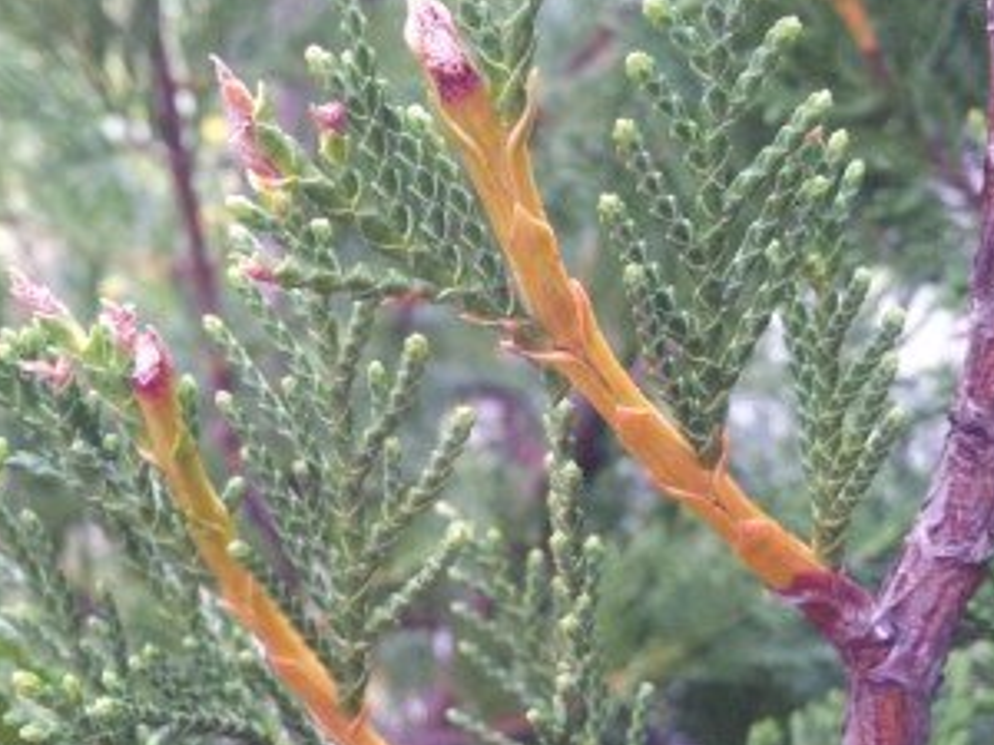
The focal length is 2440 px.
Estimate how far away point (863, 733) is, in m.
0.215
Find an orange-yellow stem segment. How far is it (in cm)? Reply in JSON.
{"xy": [571, 306], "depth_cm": 20.1}
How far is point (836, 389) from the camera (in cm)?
21.1
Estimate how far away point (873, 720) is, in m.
0.214
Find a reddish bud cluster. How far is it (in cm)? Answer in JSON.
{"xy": [246, 127], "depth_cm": 19.5}
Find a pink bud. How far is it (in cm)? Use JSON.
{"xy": [439, 44], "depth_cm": 18.8}
